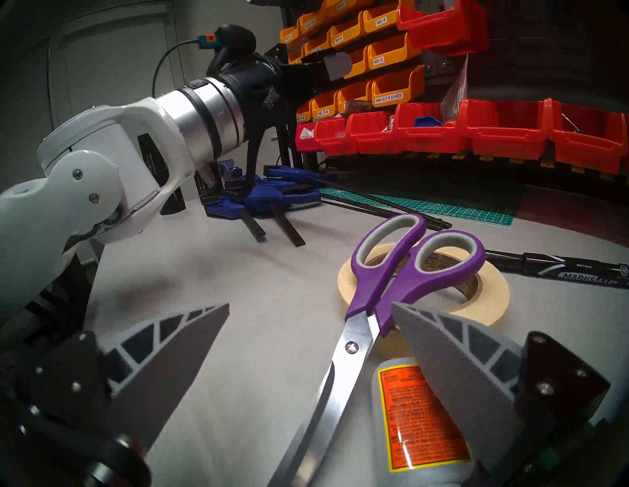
Query: What's the camera depth reading for the point at (379, 463)? Roughly is fine.
Result: 7 centimetres
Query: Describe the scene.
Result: A pale work table holds purple-handled scissors, a roll of cream tape, a black marker and a bottle with an orange label. A white robot arm stands on the left near some blue clamps. Red and orange storage bins line the back.
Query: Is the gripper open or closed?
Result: The gripper is open, with its two fingers wide apart.
Query: Report the depth value at the cream tape roll seen at (490, 305). Roughly is fine.
Result: 13 centimetres
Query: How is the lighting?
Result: It is fairly dim, with dark corners around the image.
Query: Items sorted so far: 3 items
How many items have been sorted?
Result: 3 items
Query: Is the orange label seen at (419, 402) or the scissors seen at (385, 296) the nearer one?
Result: the orange label
